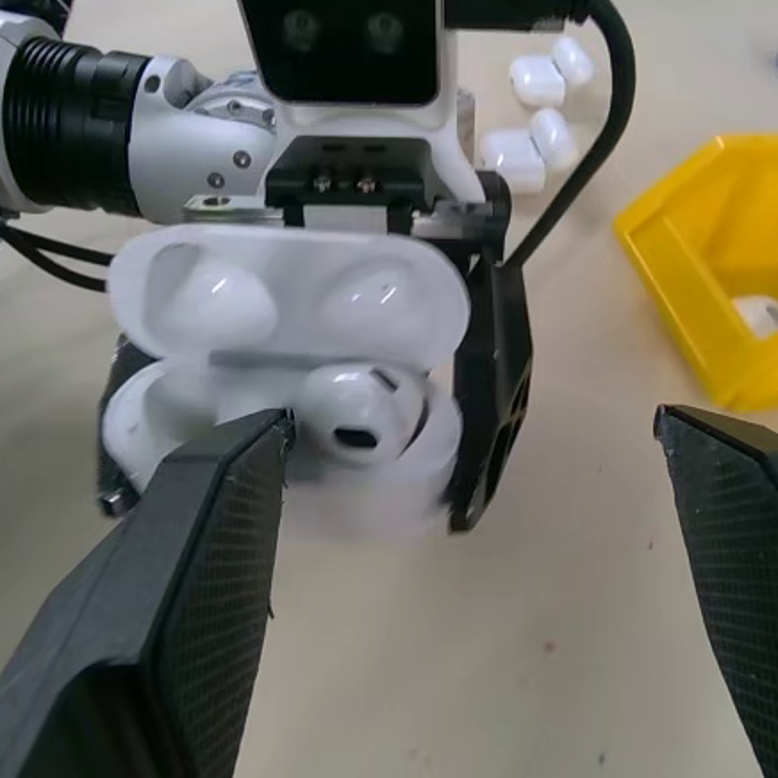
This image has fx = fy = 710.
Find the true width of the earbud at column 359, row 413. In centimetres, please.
2.2 cm

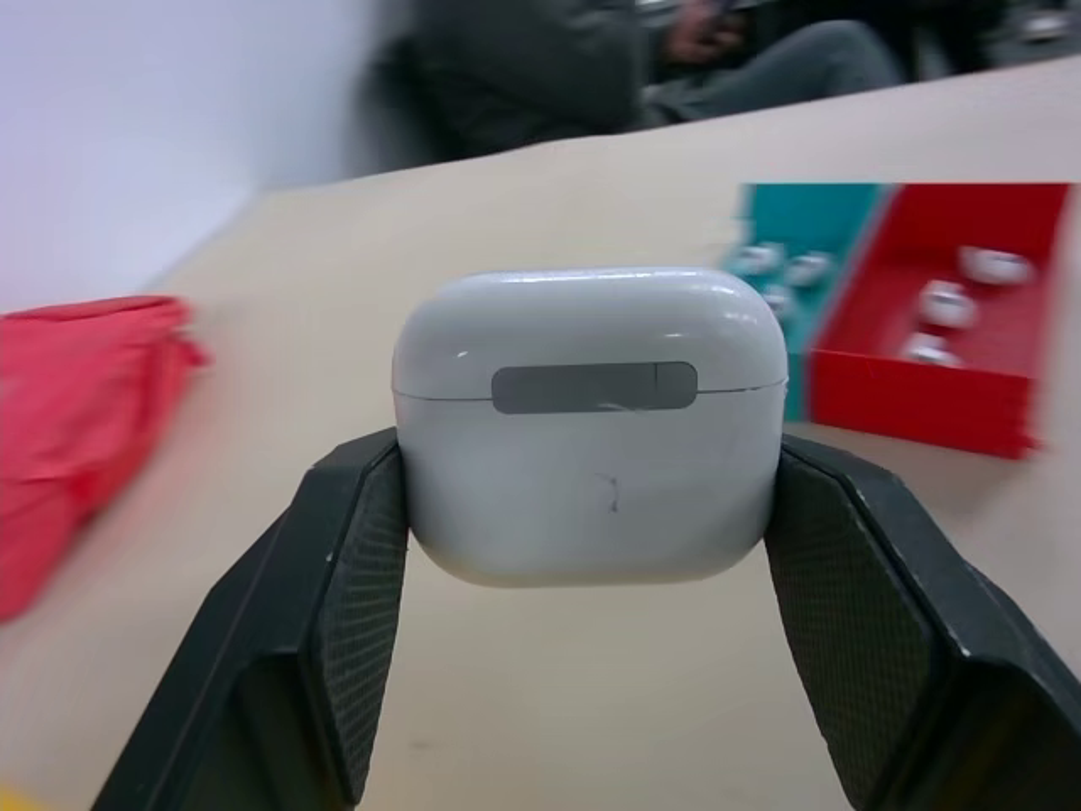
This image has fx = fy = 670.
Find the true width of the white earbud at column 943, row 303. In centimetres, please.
2.3 cm

